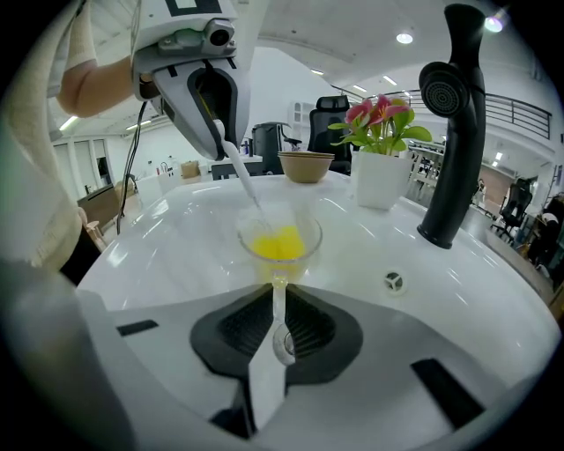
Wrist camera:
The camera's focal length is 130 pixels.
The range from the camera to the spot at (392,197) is 13.6 centimeters.
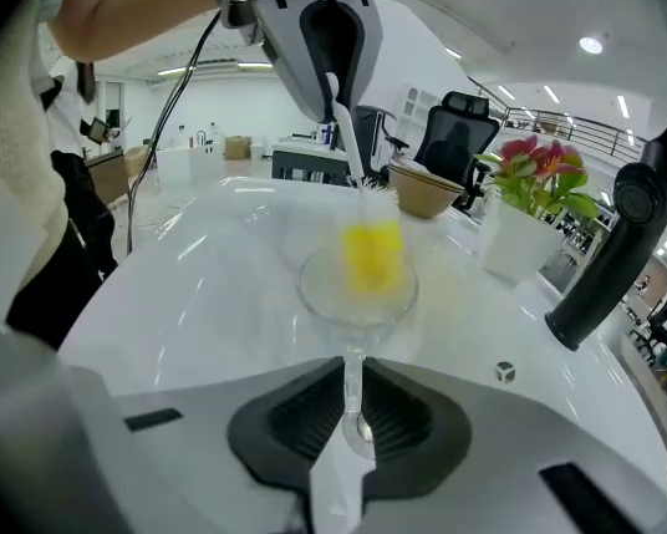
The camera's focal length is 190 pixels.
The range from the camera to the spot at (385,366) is 9.4 centimeters.
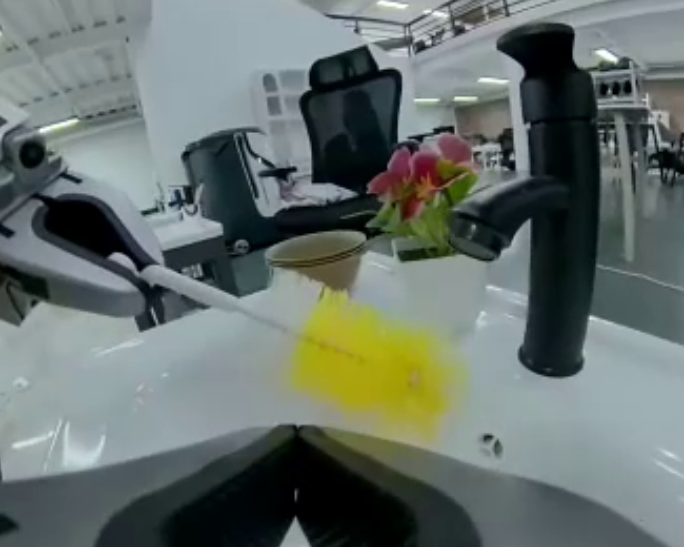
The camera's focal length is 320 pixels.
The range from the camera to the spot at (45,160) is 14.3 centimeters.
